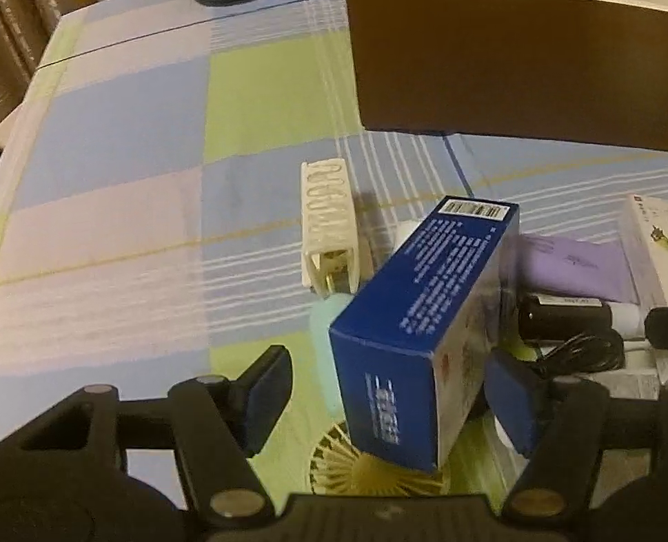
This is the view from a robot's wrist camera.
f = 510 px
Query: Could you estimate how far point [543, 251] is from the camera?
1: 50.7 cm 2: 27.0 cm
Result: 2
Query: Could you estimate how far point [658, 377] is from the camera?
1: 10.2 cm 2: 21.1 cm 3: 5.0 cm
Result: 2
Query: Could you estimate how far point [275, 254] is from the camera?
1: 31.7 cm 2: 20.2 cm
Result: 1
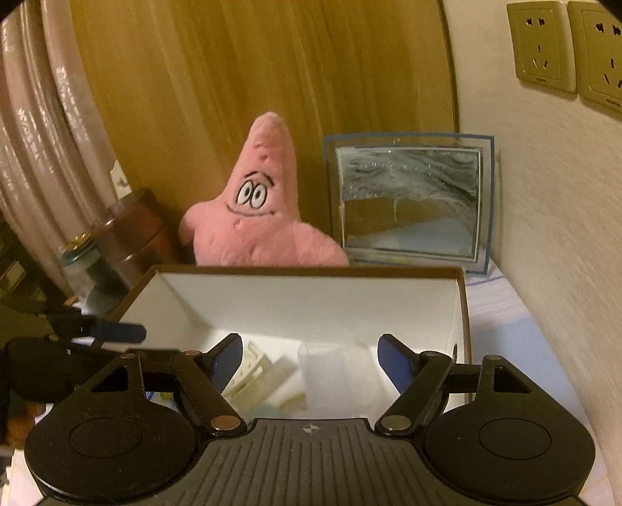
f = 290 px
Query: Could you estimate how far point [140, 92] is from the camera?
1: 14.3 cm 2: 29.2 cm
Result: 2
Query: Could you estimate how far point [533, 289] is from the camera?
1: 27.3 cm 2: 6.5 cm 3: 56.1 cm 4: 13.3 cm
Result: 1
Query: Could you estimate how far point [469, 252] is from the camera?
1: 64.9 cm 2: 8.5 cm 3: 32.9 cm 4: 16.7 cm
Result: 3
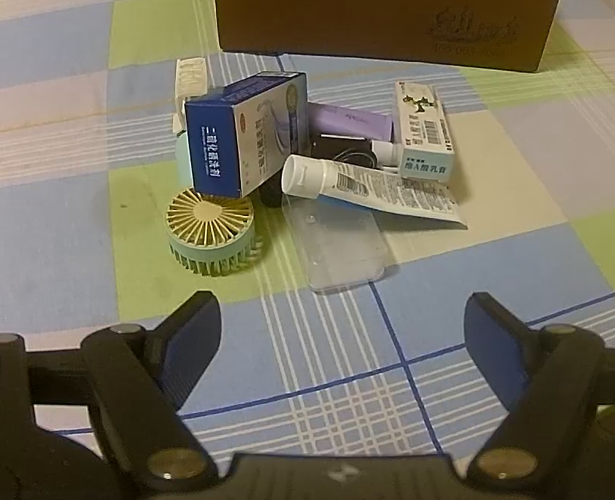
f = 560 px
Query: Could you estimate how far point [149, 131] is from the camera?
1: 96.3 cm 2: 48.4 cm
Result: 2
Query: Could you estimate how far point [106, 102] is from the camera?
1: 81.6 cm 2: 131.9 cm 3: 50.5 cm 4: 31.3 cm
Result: 3
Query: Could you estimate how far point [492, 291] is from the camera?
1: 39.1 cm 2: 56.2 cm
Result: 1
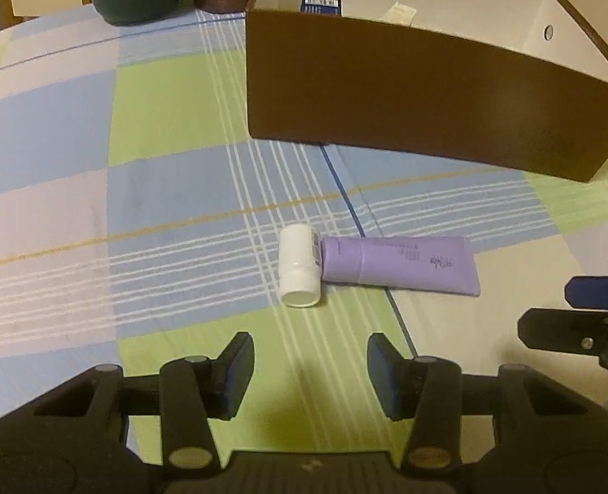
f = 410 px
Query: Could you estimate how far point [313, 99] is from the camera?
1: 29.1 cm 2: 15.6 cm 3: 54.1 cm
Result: 1
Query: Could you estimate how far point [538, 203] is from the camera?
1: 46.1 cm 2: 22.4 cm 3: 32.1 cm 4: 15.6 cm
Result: 3
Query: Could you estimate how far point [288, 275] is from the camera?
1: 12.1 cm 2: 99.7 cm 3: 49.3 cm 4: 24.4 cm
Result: 4
